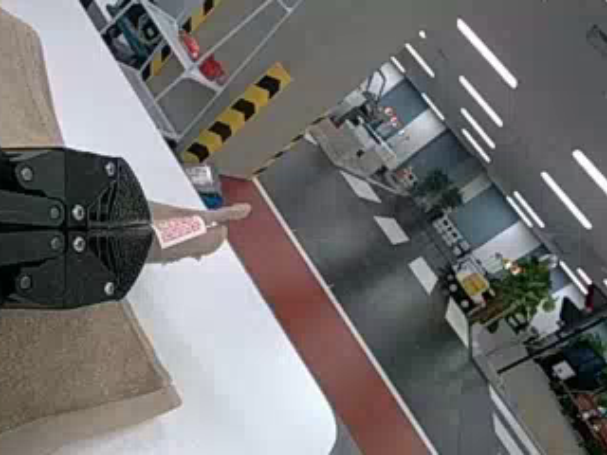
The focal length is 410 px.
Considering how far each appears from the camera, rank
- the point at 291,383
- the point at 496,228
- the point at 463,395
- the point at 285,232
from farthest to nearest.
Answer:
the point at 496,228 > the point at 463,395 > the point at 285,232 > the point at 291,383

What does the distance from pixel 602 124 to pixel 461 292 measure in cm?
472.0

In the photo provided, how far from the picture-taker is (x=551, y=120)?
5.51 meters

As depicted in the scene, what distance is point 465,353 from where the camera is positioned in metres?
5.86

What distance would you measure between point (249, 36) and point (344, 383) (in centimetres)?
207.8

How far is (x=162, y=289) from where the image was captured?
374mm

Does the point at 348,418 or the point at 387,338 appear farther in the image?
the point at 387,338

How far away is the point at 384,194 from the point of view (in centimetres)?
976.6

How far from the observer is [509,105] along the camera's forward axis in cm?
659.8

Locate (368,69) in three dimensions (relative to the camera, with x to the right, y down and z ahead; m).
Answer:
(0.423, -1.032, 2.687)

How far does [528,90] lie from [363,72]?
3.90 meters

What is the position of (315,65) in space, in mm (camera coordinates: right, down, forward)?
(67, -905, 2292)

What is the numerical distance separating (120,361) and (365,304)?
354.4 centimetres

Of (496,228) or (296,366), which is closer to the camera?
(296,366)

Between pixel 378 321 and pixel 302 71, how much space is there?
2.33 m

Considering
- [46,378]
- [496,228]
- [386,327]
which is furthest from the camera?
[496,228]

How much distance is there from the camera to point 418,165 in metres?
13.54

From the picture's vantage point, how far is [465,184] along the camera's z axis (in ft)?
43.42

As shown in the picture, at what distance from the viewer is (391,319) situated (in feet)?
13.29

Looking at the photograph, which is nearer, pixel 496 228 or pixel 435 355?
pixel 435 355

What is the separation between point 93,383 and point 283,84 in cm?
217.4

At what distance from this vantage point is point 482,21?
5.26m

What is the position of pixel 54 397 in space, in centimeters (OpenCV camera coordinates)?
(-14.7, 10.0, 23.5)
